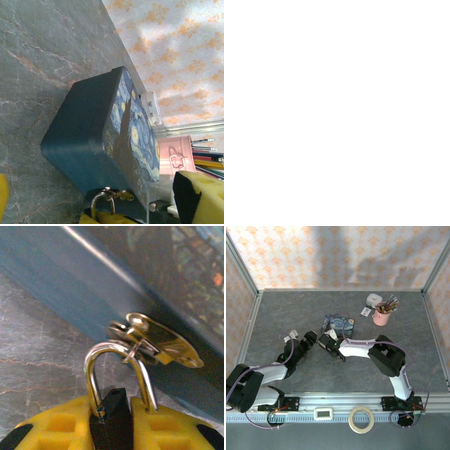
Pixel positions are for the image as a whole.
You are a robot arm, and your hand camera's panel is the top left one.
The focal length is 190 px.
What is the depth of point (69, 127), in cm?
18.5
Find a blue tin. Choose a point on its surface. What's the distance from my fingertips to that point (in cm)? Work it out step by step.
Where the fingertips would meet: at (91, 181), depth ≈ 9.4 cm
Blue tin: at (82, 135), depth ≈ 16.3 cm
Ahead = object depth − fingertip depth = 16.3 − 9.4 = 6.9 cm
Right of the fingertips ≈ -0.7 cm
Down from the fingertips ≈ -1.4 cm
Straight-line distance = √(ahead² + right² + down²) = √(6.9² + (-0.7)² + (-1.4)²) = 7.1 cm
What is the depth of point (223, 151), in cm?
74.3
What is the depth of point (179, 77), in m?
0.629
